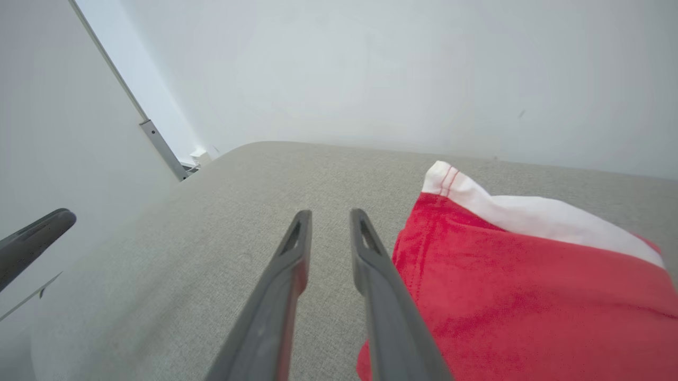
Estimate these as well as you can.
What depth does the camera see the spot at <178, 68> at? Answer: Approximately 33.8 inches.
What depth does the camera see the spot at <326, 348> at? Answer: Approximately 7.4 inches.
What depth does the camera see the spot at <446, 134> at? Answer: Approximately 20.4 inches.
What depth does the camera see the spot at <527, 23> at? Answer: Approximately 14.0 inches.
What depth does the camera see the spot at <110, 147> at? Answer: Approximately 32.2 inches.
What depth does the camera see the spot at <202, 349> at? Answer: Approximately 8.6 inches.
